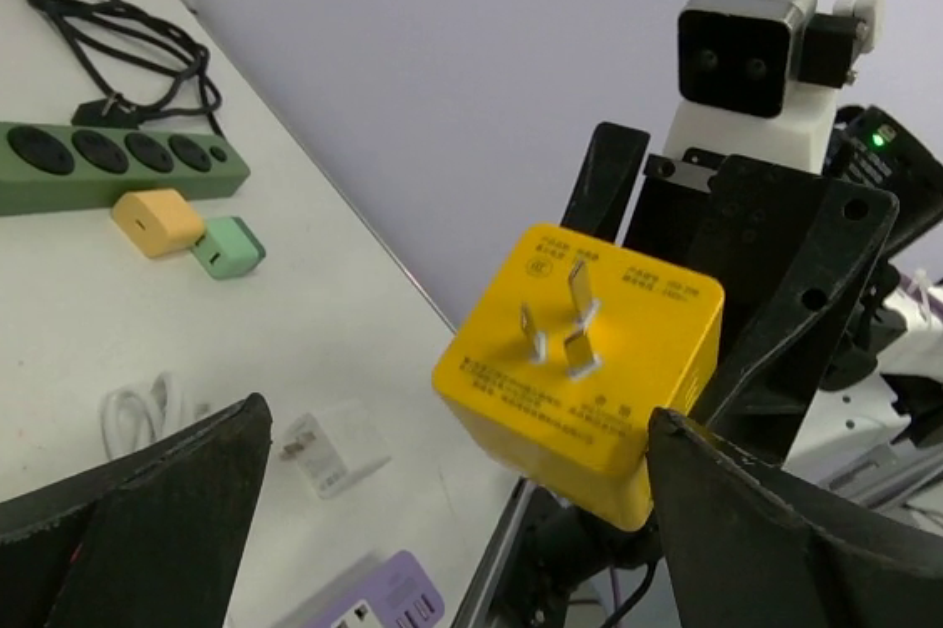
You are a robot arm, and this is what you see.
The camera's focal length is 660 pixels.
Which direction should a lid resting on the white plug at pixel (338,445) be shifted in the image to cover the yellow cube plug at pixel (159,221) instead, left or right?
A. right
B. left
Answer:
B.
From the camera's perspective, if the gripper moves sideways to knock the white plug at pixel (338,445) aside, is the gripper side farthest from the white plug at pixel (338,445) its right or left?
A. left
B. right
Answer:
B.
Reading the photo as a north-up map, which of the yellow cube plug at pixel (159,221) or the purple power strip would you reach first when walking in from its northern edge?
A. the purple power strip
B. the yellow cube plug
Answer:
B.
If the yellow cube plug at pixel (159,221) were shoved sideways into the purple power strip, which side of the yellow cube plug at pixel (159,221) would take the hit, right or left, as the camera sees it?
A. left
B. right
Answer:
B.
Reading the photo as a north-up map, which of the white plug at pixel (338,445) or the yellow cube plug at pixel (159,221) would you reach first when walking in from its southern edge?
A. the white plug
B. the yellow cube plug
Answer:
A.
